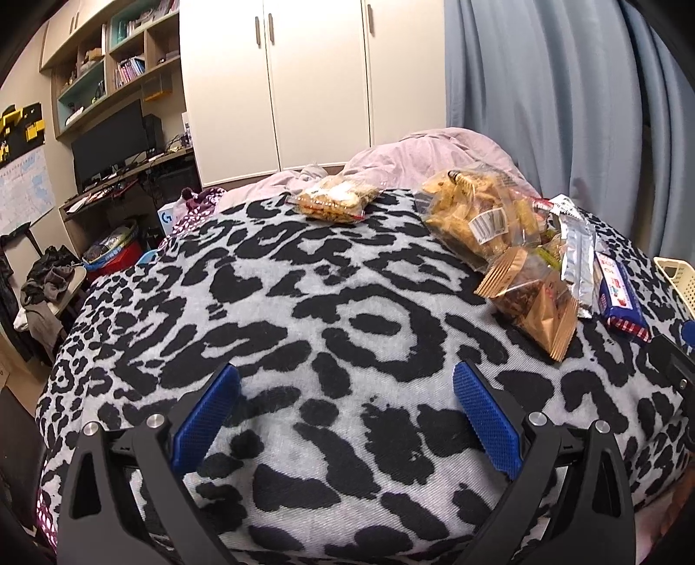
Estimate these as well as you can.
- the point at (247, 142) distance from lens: 111.0 cm
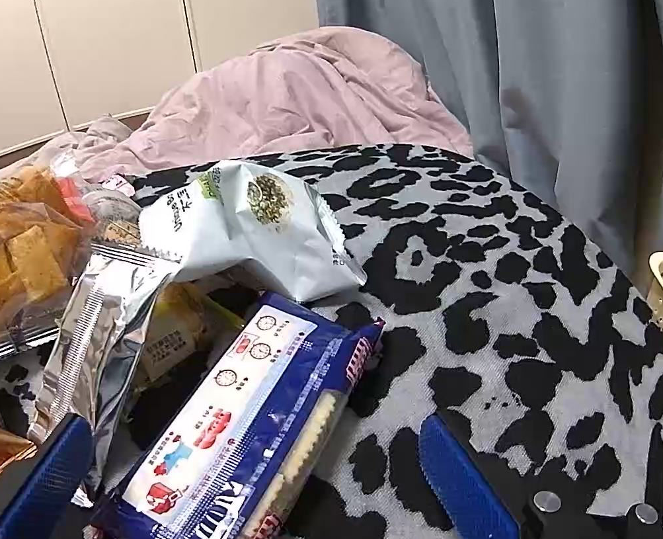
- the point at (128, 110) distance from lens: 109.6 cm
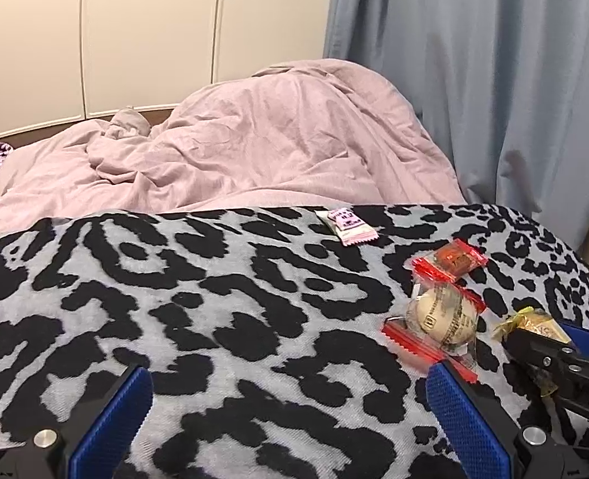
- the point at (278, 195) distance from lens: 48.7 cm
